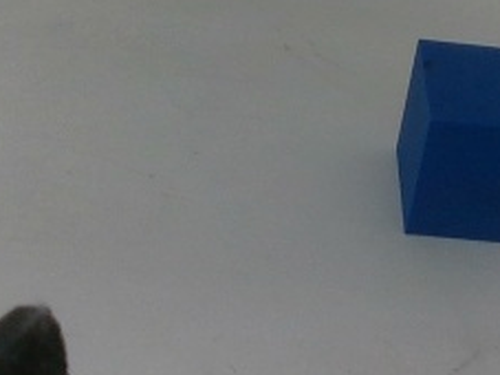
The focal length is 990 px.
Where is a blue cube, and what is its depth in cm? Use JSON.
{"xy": [487, 140], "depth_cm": 33.1}
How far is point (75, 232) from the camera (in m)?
0.34
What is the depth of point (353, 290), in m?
0.34
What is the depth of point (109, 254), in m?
0.33
